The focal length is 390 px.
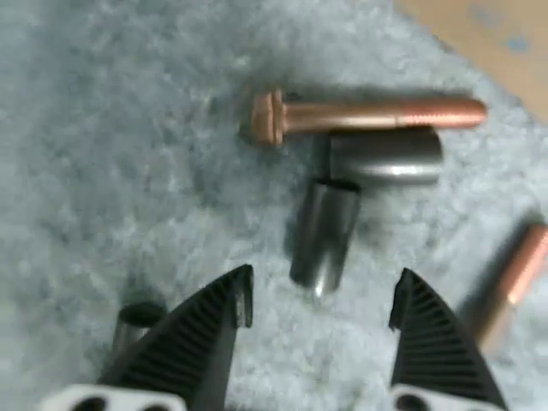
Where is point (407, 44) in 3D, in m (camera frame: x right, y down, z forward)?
(0.040, -0.053, 0.127)

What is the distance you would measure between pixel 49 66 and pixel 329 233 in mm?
110

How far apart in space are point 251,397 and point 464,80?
5.42 inches

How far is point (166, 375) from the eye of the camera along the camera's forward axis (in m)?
0.080

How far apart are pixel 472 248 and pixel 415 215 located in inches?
0.93

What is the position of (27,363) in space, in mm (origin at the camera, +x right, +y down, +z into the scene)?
(-100, 61, 150)

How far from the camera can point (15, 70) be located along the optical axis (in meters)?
0.132

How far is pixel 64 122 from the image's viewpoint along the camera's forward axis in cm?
13.4

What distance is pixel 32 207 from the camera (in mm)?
140

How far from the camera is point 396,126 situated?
12.3 cm

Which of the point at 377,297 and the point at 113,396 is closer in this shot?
the point at 113,396

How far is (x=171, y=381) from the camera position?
7.9 centimetres

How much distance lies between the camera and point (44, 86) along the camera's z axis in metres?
0.133

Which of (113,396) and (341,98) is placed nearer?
(113,396)

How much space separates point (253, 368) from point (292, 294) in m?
0.033

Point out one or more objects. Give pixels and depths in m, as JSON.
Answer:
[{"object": "dark sleeve", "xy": [325, 232], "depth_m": 0.124}, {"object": "grey carpet", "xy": [104, 128], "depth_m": 0.134}, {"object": "bolt", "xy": [368, 114], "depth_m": 0.123}]

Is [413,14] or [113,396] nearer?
[113,396]

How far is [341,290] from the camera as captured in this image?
0.141 meters
